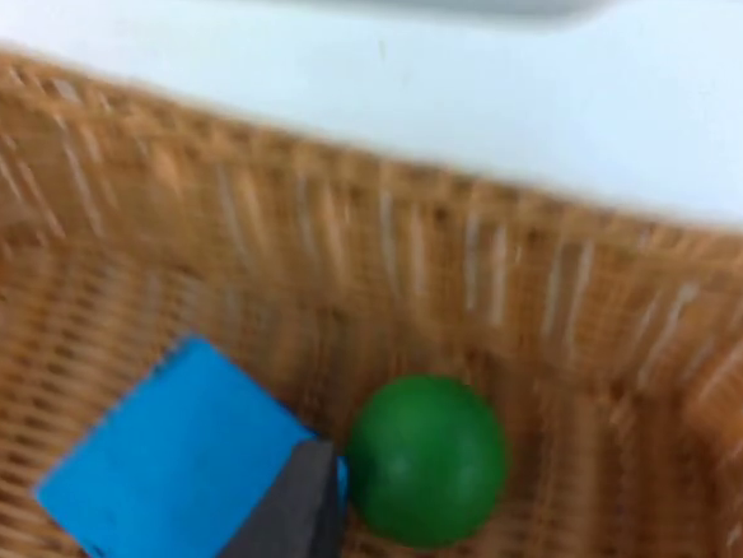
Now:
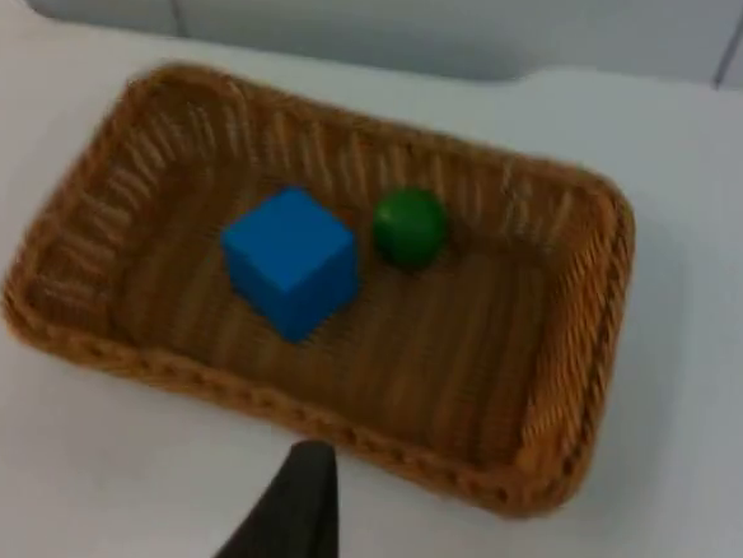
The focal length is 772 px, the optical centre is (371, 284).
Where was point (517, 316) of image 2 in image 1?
[667, 532]
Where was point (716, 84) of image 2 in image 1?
out of view
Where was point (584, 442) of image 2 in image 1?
out of view
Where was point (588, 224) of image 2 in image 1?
out of view
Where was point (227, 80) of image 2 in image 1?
[50, 78]
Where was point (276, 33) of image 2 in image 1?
out of view
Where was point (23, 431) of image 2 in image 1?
out of view
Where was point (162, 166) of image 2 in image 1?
out of view
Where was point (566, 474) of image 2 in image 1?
out of view
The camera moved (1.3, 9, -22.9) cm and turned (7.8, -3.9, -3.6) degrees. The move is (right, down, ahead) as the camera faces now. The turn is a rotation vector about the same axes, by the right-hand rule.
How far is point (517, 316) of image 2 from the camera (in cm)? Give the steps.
Match in image 1: (667, 532)
Lens distortion: small
Without the rotation = (667, 532) rotated by (-7.8, 3.9, 3.6) degrees = (727, 686)
Shift in y = 686 - 316 = 370 px
Pixels from centre = 686 - 284 = 402 px
Depth = (focal length · move down - pixels from centre · move ahead) / shift = (772 · 9 - 402 · (-22.9)) / 370 = (6948 - (-9205.8)) / 370 = 16153.8 / 370 = 43.7 cm
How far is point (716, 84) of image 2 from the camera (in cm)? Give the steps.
Match in image 1: out of view, so can't triangulate
Estimated depth ≈ 56.3 cm
